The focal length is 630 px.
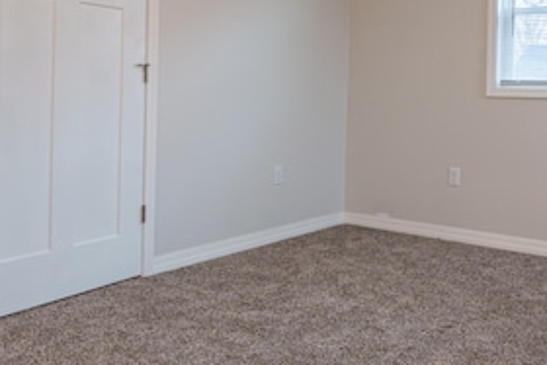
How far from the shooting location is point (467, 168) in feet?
13.8

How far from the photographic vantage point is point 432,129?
14.3 feet

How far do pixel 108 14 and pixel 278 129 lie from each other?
4.71 ft

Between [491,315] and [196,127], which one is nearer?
[491,315]

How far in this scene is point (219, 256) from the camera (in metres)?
4.03

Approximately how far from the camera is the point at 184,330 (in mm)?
2854

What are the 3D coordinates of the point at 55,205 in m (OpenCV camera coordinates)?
(-1.00, 0.09, 3.27)

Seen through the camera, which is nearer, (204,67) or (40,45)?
(40,45)

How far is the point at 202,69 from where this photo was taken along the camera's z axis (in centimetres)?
381

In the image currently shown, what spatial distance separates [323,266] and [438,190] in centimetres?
114

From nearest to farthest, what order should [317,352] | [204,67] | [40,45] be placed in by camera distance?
[317,352], [40,45], [204,67]

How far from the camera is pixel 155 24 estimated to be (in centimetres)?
351

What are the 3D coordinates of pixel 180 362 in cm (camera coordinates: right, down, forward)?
(-32, 65, 255)

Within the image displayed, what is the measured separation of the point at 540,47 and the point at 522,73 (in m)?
0.20

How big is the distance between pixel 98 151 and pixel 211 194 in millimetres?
809

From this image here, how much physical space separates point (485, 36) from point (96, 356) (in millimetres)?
2950

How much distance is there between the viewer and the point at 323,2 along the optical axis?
4.51 metres

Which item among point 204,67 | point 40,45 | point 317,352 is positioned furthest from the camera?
point 204,67

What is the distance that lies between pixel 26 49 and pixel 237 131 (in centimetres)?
139

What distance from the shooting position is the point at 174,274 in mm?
3690

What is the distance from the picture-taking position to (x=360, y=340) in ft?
8.68

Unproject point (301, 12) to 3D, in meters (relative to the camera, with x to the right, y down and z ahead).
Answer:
(0.20, -1.20, 4.36)

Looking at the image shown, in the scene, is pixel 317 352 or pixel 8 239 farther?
pixel 8 239
